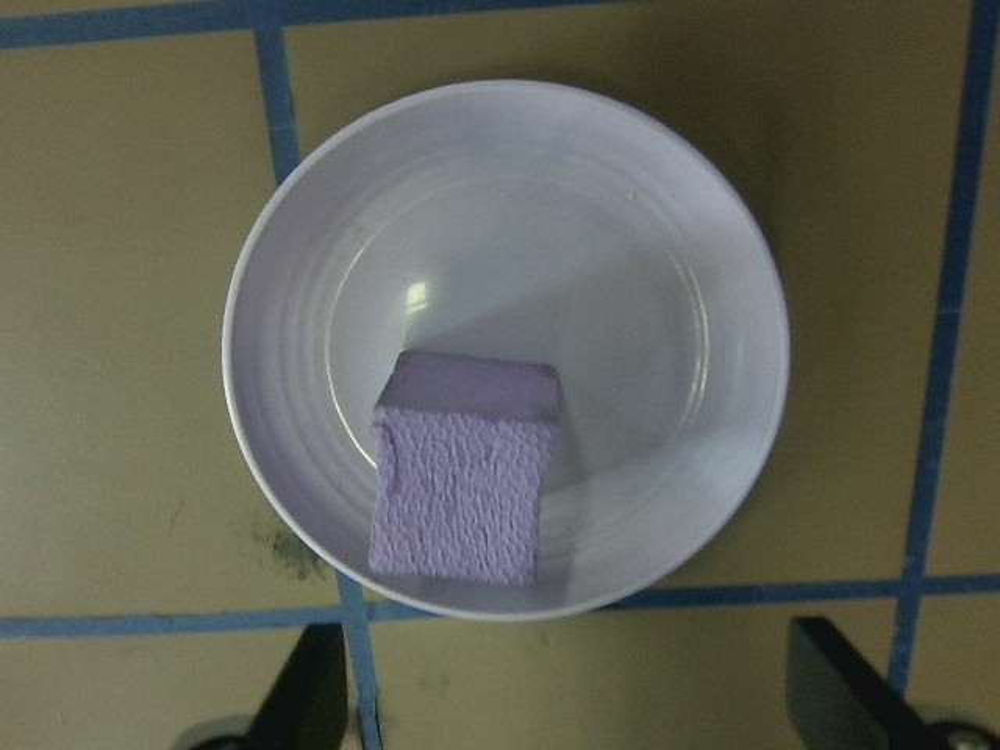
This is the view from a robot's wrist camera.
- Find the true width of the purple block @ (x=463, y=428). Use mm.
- Maybe 51 mm.
